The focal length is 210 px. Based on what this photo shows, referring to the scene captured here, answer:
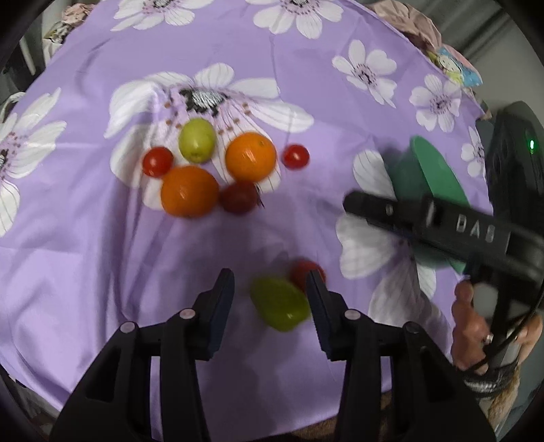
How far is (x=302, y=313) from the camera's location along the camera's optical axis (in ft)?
0.410

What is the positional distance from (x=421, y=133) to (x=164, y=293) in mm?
746

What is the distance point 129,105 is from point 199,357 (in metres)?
0.212

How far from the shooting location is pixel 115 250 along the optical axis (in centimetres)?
10.5

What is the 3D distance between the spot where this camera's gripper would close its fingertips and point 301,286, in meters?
0.026

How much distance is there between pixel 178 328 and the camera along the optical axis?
0.066 metres

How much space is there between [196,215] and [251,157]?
0.202 feet

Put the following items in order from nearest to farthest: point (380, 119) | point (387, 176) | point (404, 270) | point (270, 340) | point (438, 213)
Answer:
1. point (438, 213)
2. point (270, 340)
3. point (404, 270)
4. point (387, 176)
5. point (380, 119)

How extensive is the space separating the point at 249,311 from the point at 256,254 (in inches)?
1.78

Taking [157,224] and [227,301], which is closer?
[227,301]

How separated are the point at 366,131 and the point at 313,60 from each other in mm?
251

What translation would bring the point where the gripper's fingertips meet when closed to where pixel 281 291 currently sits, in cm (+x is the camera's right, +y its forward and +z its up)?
(0.6, -0.1, -1.0)

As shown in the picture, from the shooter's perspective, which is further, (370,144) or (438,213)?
(370,144)

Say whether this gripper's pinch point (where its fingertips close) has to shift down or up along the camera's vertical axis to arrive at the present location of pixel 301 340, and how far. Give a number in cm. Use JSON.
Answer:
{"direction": "down", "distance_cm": 5.9}

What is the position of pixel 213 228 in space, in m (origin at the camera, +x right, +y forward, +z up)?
(-0.046, 0.155, -0.005)

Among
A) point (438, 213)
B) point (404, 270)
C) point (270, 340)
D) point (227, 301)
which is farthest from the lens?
point (404, 270)

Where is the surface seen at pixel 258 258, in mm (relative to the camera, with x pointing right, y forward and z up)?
(-11, 161, -28)

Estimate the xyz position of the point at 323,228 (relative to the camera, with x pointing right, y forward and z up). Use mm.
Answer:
(49, 197, -6)

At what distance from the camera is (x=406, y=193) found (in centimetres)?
20.5

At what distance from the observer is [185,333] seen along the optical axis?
65mm

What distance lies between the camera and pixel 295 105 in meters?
0.244

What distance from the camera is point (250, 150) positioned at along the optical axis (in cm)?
15.6

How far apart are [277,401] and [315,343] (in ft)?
0.195

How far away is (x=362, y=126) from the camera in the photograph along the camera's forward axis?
27.6 centimetres

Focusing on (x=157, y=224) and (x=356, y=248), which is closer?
(x=157, y=224)

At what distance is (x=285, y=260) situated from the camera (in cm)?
16.9

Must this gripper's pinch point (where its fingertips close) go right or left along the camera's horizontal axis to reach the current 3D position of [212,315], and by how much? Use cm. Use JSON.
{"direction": "left", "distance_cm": 2.4}
